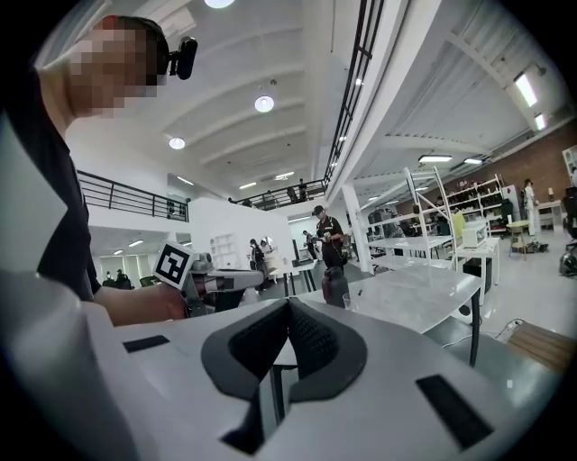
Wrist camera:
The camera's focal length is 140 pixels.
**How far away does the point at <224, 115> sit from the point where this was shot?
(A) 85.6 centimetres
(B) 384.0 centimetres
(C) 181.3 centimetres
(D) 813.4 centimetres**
B

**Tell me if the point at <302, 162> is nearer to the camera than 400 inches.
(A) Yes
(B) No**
A

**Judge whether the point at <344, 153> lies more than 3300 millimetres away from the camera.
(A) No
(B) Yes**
A

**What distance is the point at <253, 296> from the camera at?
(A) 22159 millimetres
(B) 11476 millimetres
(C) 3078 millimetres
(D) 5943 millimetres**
C

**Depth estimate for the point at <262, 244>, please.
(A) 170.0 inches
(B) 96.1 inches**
A

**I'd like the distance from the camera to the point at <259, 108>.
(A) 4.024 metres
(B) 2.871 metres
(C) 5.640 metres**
B

